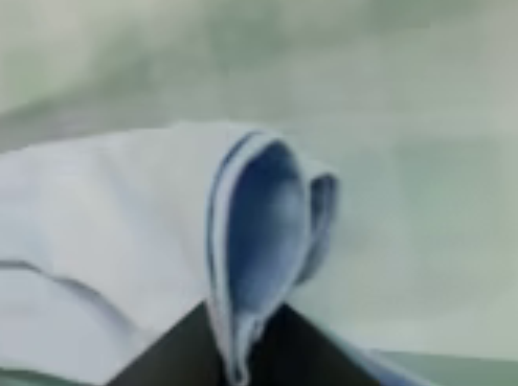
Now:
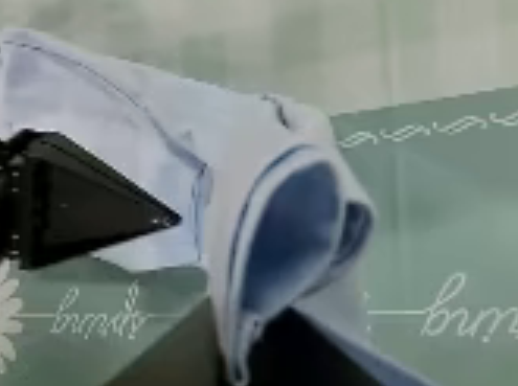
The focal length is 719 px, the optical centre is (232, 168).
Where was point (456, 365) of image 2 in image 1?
out of view
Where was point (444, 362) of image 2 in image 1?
out of view
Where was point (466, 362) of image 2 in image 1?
out of view
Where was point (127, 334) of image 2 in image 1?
out of view
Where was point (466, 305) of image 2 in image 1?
out of view
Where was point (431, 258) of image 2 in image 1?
out of view
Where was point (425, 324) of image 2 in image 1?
out of view
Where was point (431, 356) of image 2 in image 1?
out of view
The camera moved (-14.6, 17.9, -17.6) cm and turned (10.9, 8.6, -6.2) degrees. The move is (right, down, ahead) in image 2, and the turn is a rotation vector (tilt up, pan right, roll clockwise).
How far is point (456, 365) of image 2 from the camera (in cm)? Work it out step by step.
Same point in image 1: out of view, so can't triangulate
Depth by eye: about 43.2 cm
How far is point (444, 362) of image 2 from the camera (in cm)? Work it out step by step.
Same point in image 1: out of view, so can't triangulate
Depth by eye: about 43.7 cm
